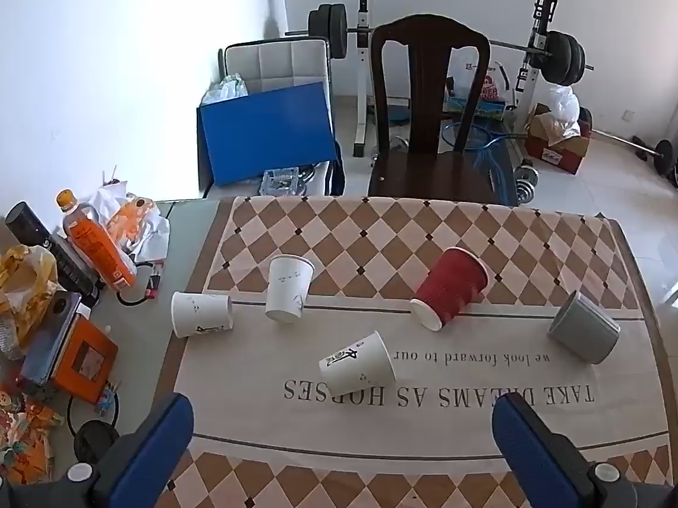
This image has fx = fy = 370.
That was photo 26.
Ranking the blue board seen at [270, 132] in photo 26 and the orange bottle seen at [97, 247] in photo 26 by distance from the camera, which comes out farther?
The blue board
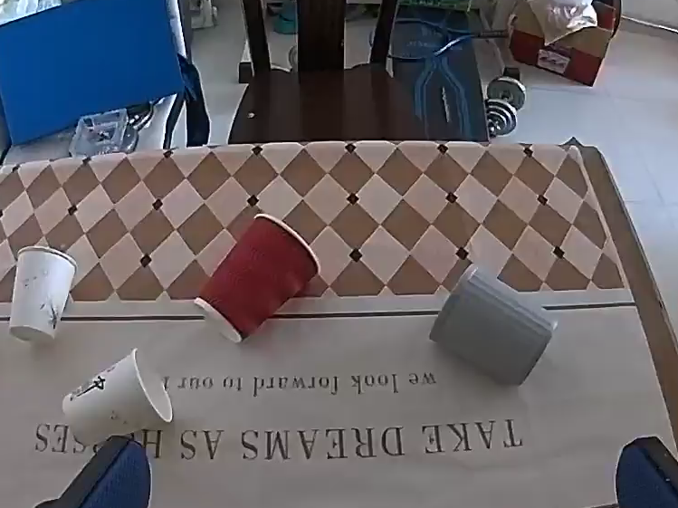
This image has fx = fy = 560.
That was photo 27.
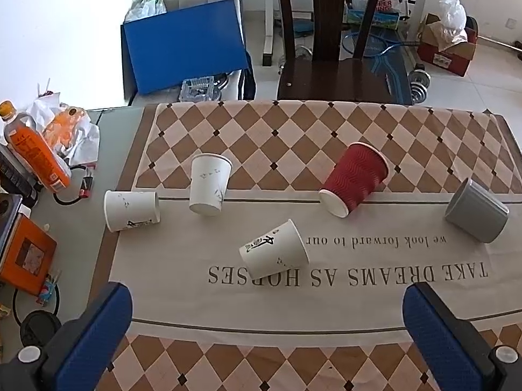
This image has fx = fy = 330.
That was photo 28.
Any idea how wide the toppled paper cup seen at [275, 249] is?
Approximately 0.062 m
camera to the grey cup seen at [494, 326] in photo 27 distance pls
Approximately 0.510 m
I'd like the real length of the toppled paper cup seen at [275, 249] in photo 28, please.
Approximately 0.091 m
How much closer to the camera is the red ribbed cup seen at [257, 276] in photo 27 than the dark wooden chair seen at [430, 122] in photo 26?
0.718 m
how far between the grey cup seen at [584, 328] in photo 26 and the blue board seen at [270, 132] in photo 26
Approximately 1.110 m
